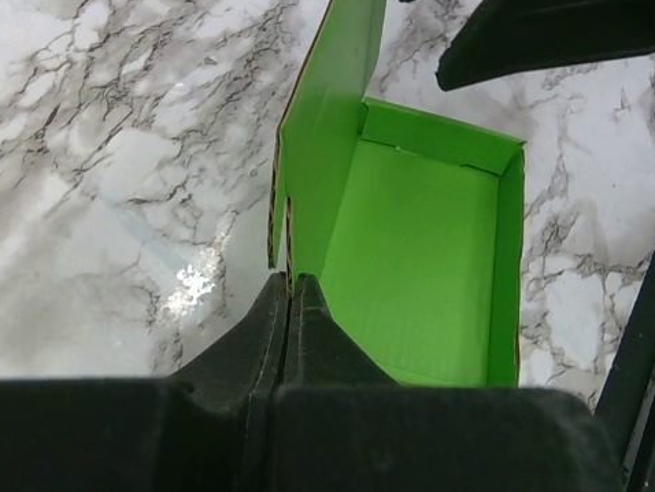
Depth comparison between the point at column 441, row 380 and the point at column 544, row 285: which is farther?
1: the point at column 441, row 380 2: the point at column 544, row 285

2

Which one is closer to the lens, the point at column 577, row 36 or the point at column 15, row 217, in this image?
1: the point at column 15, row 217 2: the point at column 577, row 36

2

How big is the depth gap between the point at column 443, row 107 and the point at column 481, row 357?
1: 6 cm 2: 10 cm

2

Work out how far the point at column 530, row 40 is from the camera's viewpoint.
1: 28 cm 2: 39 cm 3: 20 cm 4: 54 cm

3

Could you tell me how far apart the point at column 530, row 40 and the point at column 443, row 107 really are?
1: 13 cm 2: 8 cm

1

